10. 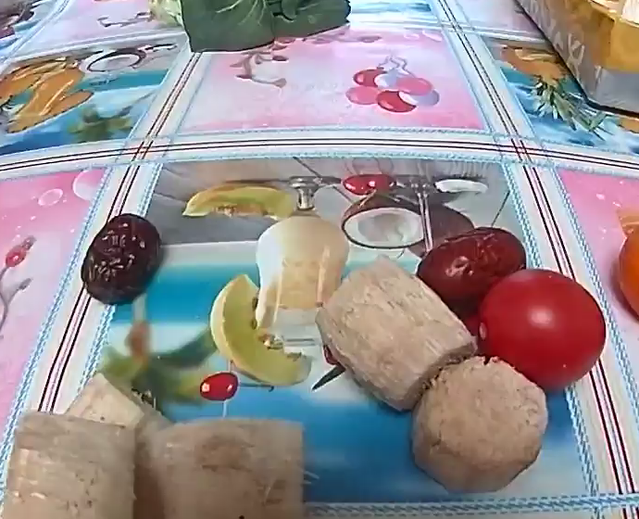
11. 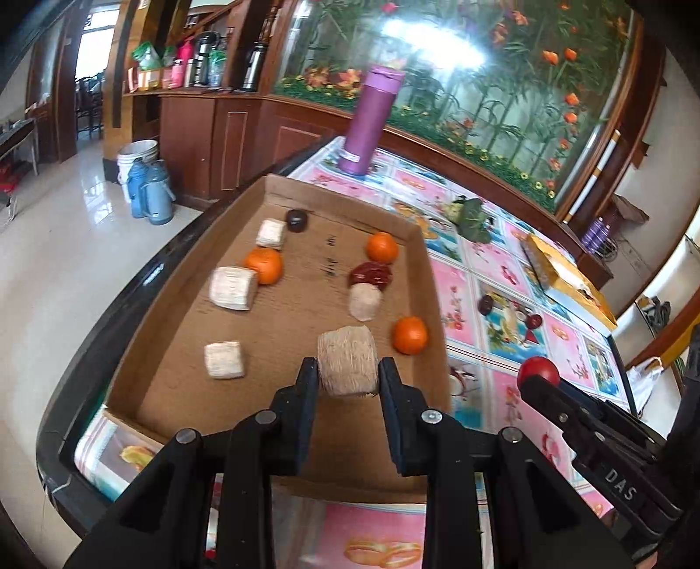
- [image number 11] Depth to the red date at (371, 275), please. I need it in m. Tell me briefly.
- 0.246 m from the camera.
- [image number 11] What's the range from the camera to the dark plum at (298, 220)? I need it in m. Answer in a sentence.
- That's 0.282 m.
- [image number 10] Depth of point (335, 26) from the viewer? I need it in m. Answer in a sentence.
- It's about 0.312 m away.
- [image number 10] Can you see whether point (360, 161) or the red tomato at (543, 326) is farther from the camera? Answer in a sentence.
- Point (360, 161) is deeper.
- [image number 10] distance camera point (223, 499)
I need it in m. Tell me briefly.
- Looks like 0.084 m.
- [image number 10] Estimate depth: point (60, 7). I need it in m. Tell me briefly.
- Estimated at 0.401 m.
